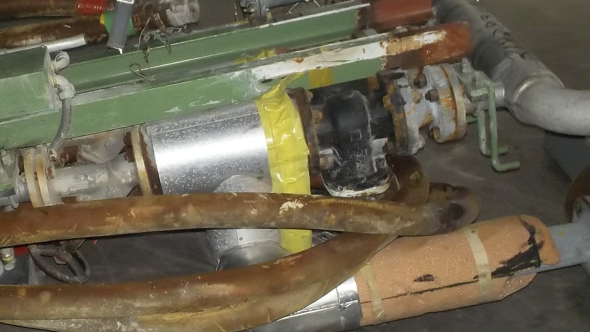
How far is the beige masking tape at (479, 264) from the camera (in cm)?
238.8
